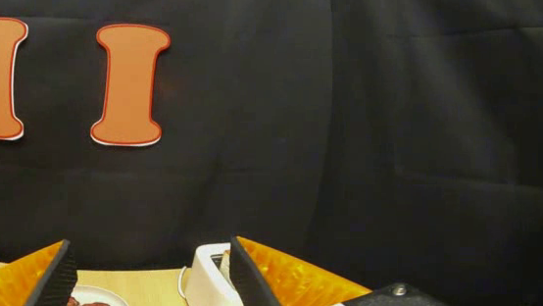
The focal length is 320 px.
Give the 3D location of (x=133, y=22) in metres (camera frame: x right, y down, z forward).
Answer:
(-0.288, -0.328, 0.586)

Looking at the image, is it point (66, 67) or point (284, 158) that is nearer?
point (66, 67)

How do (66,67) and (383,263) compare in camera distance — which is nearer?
(66,67)

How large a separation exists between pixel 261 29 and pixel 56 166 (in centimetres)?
62.9

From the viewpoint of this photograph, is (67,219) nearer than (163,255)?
Yes

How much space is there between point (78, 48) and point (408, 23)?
0.797 metres

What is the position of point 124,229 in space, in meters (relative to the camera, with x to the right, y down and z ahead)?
(-0.342, 0.225, 0.700)

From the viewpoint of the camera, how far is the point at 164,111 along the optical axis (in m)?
0.675

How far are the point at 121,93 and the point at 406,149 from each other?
0.688m

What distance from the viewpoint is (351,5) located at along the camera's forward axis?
2.661 ft

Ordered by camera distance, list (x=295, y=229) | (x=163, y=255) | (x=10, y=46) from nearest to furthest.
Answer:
(x=10, y=46) < (x=163, y=255) < (x=295, y=229)

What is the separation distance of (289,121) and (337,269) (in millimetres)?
500

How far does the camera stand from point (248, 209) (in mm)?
861

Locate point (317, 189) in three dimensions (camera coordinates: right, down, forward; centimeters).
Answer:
(14.4, 12.7, 95.6)

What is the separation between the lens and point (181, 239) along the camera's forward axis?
2.578ft

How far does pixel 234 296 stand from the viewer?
17.90 inches

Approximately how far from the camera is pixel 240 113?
0.773 metres

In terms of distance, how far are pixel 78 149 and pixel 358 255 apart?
777 mm

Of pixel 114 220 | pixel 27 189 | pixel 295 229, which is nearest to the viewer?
pixel 27 189

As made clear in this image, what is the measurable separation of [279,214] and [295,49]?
20.49 inches

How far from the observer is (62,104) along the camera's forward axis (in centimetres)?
55.2

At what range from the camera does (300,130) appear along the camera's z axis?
2.878 feet

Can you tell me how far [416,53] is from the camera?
2.259 ft
